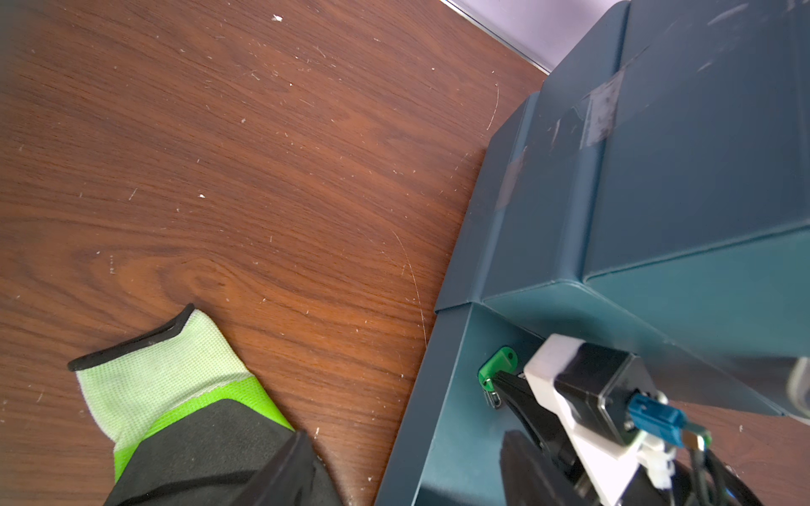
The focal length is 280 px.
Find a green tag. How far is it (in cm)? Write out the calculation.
Location: (504, 359)
Endpoints: (481, 385), (514, 352)
Apparent span = √((514 - 481)² + (385 - 352)²) = 47 px
True span ≈ 4.6 cm
Depth = focal length · true span / apparent span = 280 · 4.6 / 47 = 27.4 cm
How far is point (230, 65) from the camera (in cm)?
24.5
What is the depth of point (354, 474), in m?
0.217
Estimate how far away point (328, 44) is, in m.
0.283
